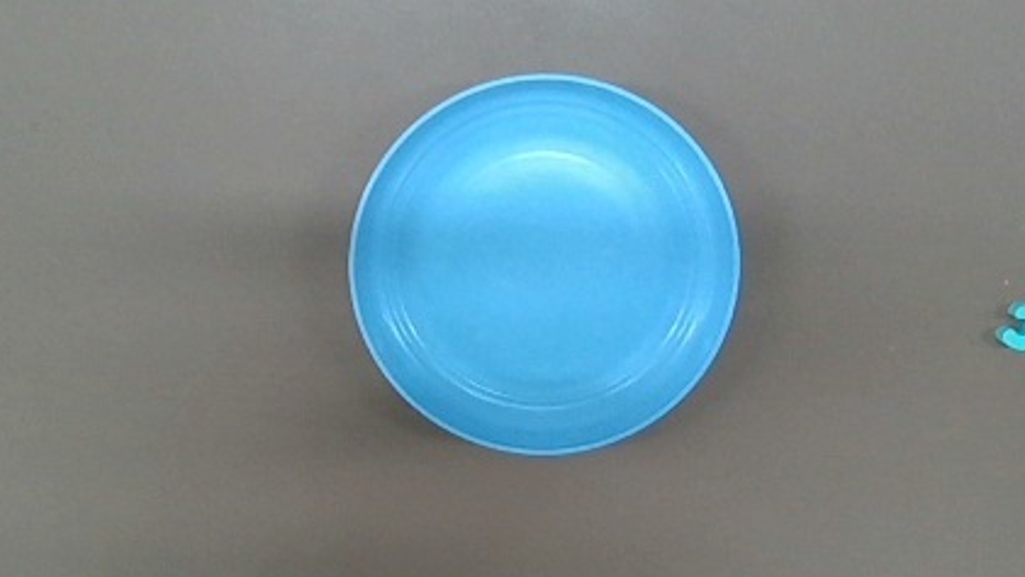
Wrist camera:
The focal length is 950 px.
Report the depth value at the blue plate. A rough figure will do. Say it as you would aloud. Forty-nine centimetres
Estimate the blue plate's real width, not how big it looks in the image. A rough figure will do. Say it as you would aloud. Twenty centimetres
